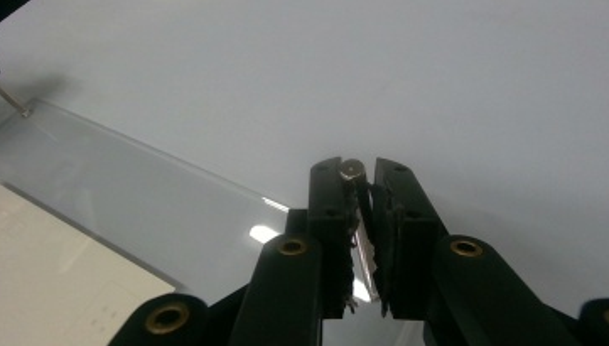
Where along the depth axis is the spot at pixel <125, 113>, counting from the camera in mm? 255 mm.
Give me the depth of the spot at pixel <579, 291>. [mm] 113 mm.
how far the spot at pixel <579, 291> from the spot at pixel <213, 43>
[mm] 258 mm.
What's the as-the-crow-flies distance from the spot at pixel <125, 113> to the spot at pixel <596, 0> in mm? 284 mm.
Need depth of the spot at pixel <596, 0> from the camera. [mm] 177 mm.
